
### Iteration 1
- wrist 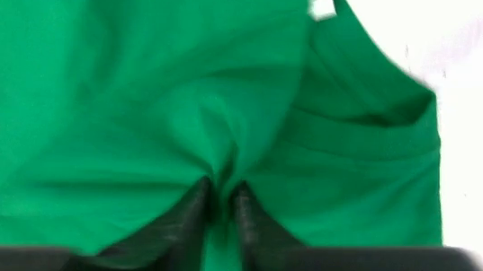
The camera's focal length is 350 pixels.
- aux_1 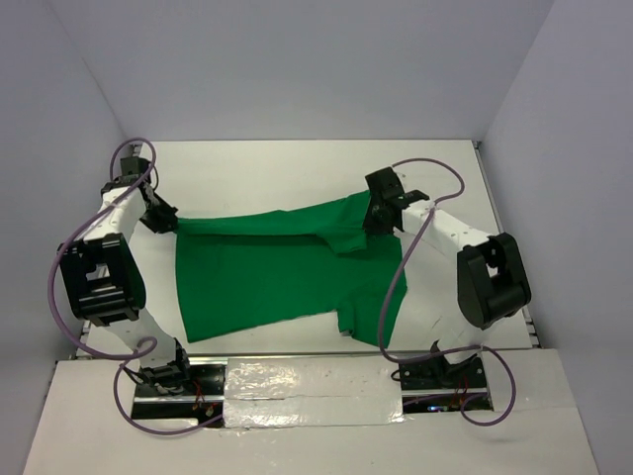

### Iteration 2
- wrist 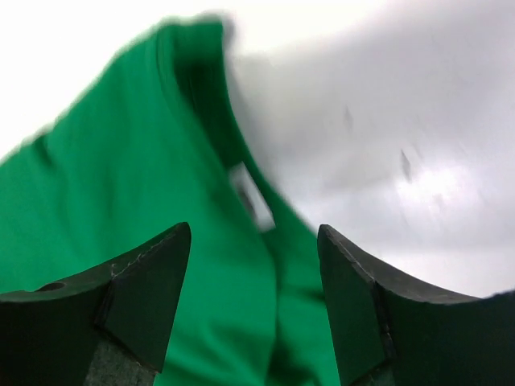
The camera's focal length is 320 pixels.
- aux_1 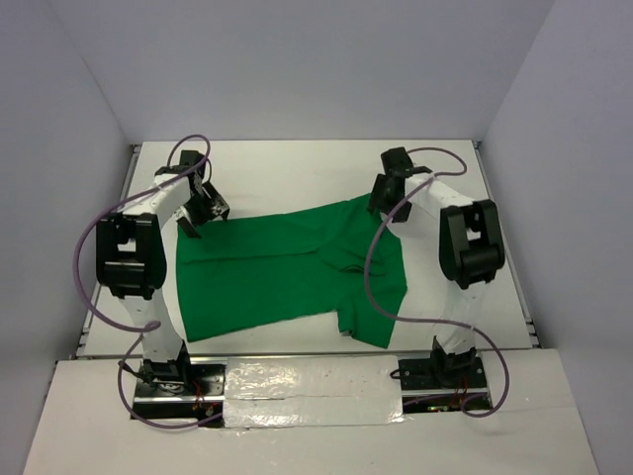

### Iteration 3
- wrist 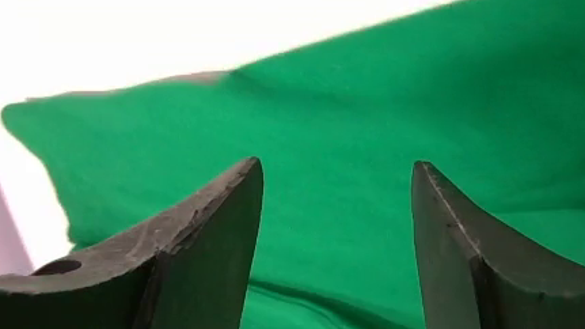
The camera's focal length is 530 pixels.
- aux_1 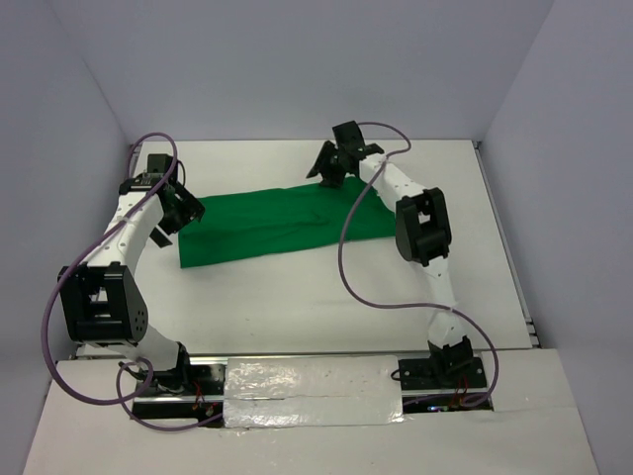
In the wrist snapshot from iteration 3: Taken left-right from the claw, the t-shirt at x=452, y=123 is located 3.9cm right.
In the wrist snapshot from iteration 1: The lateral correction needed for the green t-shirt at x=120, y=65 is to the left.
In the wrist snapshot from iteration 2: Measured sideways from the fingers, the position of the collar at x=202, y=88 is 2.3cm left.
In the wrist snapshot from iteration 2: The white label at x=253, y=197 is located 2.2cm from the end effector's fingertips.
